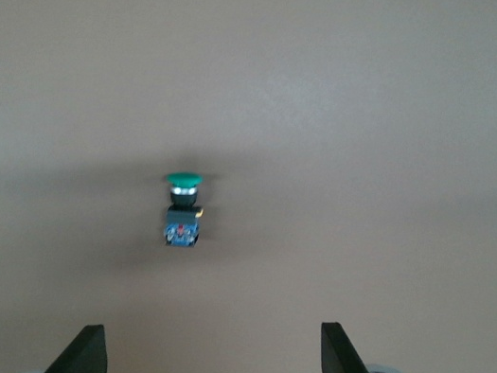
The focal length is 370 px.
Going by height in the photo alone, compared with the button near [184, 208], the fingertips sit lower.
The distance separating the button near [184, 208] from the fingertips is 9.9 inches.
